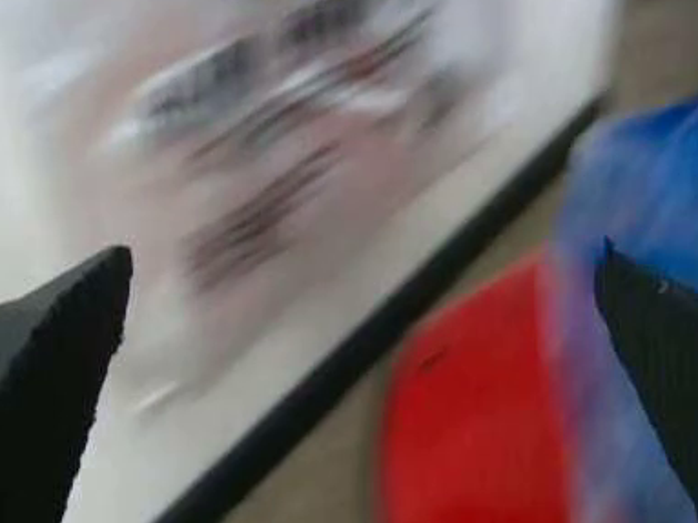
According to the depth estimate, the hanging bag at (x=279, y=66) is 32.3 cm from the camera.
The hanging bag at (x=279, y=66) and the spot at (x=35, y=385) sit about 25.4 cm from each other.
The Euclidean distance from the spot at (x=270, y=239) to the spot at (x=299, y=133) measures 4.9 cm.
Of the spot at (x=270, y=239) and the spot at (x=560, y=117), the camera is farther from the spot at (x=560, y=117).
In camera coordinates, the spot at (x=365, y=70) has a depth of 35.8 cm.
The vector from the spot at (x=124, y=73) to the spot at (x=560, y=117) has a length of 56.6 cm.
